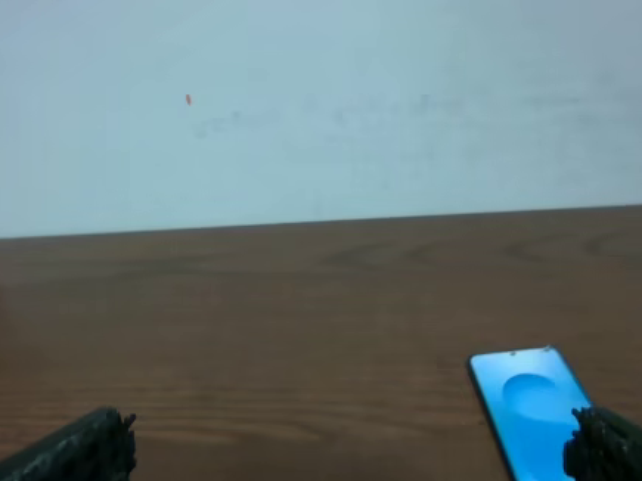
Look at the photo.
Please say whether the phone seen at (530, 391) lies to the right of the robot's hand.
Yes
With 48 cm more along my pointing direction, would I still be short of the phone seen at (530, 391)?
No
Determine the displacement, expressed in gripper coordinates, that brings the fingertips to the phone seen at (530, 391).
Right: 13.4 cm, down: 16.3 cm, forward: 20.2 cm
